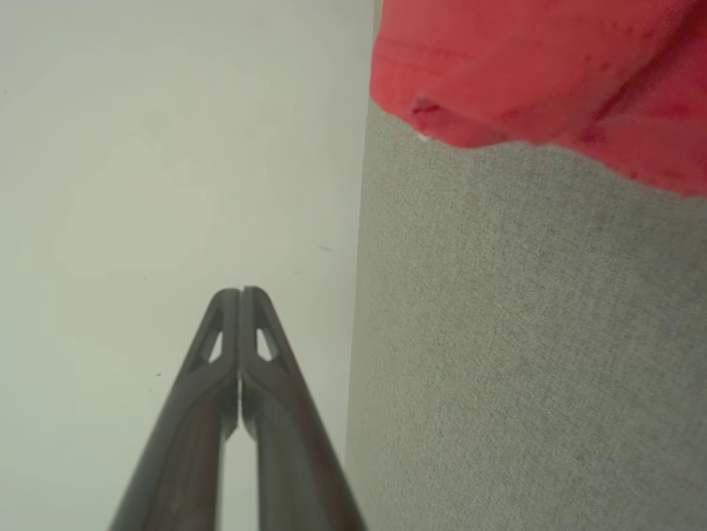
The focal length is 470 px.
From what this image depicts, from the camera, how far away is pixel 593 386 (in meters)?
0.19

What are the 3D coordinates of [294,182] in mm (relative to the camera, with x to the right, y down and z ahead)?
(-73, -103, 576)

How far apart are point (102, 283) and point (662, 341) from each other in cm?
58.1

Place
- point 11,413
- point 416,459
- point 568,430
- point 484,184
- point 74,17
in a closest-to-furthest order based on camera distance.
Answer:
1. point 568,430
2. point 484,184
3. point 416,459
4. point 74,17
5. point 11,413

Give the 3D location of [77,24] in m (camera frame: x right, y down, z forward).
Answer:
(-0.303, -0.271, 0.471)

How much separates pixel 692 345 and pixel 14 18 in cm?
63.3

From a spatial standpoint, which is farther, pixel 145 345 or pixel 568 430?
pixel 145 345

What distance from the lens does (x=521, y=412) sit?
0.23 metres

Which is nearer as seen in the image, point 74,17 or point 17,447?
point 74,17

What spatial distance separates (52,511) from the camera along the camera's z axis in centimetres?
60.8

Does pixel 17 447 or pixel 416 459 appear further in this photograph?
pixel 17 447

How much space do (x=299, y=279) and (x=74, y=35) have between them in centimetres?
39.3

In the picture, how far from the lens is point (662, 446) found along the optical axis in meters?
0.17

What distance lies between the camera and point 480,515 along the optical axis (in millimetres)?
267

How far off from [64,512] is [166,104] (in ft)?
2.04

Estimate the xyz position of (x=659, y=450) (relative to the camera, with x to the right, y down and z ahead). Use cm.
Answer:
(10.1, 6.2, 16.8)

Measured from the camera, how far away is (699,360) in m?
0.16

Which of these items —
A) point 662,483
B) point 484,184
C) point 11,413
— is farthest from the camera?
point 11,413

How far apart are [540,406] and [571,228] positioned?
0.262ft

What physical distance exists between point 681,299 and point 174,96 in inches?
20.27

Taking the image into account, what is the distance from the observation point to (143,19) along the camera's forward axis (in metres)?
0.49

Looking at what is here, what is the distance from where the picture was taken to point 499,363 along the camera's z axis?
251mm

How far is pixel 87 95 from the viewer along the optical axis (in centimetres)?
49.5
